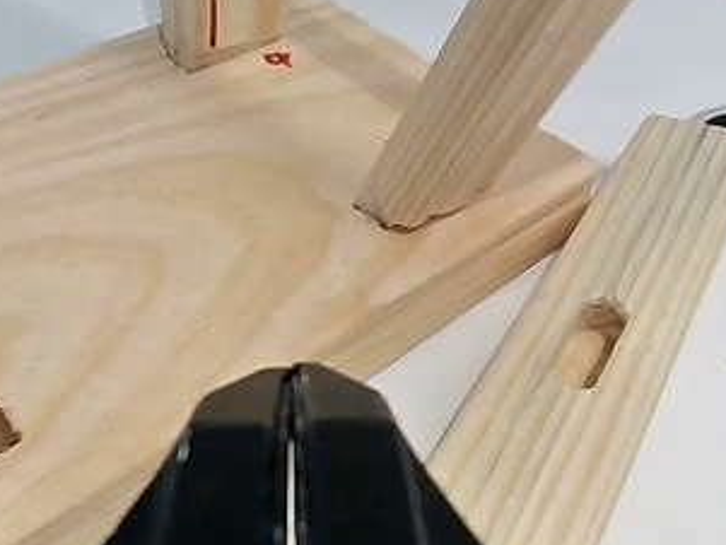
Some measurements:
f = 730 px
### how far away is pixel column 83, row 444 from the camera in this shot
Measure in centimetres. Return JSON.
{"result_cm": 13.8}

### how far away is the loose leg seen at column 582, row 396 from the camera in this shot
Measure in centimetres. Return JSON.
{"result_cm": 16.7}

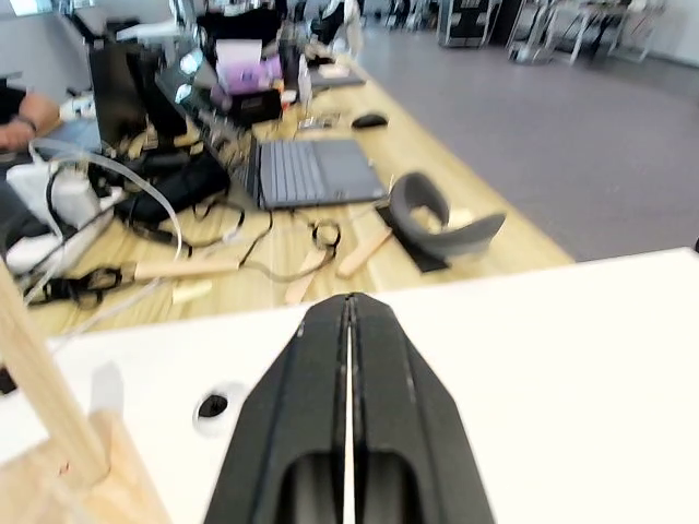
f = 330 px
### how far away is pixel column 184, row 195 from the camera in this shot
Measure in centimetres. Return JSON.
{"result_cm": 60.1}

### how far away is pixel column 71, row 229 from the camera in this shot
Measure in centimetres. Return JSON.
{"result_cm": 51.0}

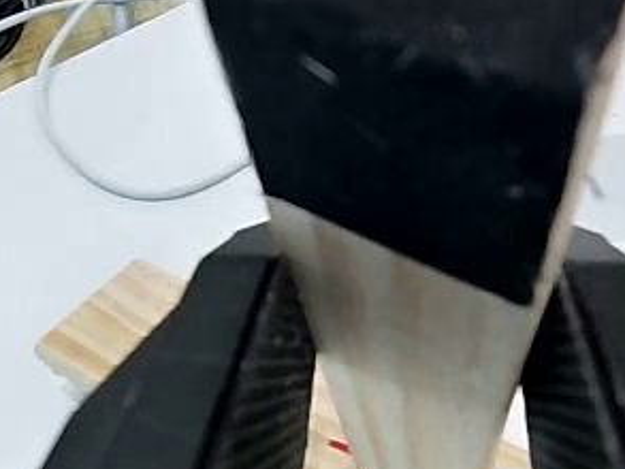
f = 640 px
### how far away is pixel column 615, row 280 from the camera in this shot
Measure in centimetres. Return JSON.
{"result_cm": 7.1}

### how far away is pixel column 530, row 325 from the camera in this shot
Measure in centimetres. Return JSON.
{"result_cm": 6.4}

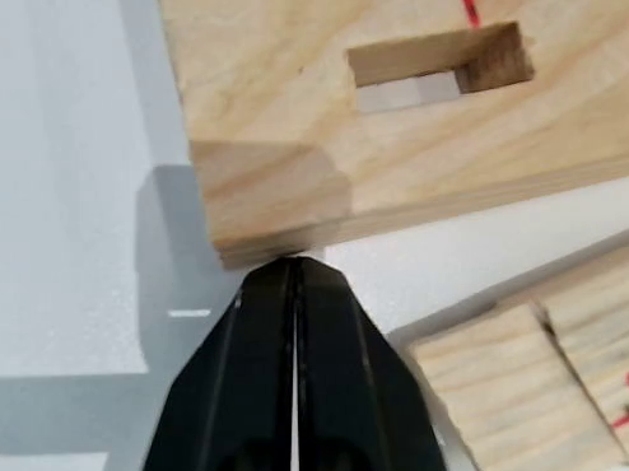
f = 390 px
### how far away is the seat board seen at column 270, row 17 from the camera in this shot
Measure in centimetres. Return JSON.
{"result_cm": 8.3}

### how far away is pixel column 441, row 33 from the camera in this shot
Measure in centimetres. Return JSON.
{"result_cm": 9.0}

